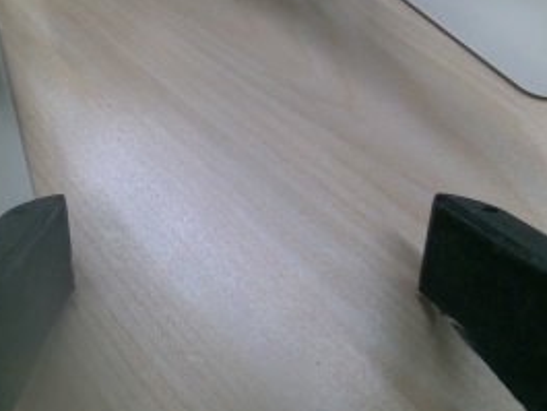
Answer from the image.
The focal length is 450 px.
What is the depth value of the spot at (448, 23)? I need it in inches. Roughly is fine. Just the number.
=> 6
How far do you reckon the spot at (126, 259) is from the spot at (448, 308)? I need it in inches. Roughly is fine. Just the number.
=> 3
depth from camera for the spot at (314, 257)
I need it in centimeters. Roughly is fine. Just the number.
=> 11
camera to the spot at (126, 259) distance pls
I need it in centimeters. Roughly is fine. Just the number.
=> 10
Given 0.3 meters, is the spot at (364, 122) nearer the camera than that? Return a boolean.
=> True
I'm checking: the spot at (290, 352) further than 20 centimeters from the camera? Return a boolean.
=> False
